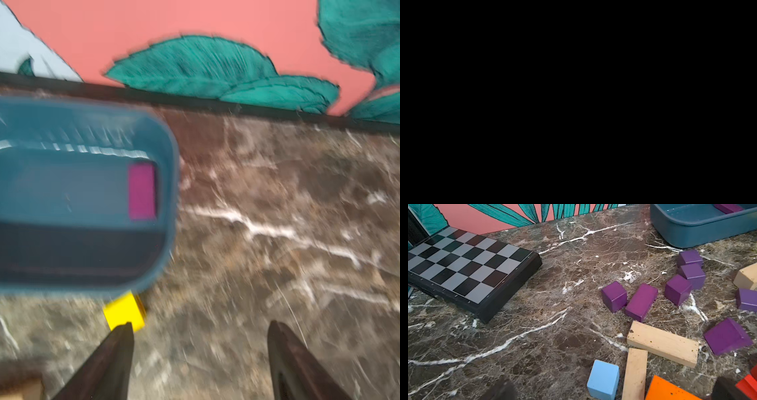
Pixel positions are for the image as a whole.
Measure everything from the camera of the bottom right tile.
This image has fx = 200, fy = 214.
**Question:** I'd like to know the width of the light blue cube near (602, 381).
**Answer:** Just about 3.3 centimetres.

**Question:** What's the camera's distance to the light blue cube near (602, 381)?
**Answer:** Its depth is about 22.1 centimetres.

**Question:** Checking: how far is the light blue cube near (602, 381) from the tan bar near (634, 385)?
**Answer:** Best guess: 3.8 centimetres.

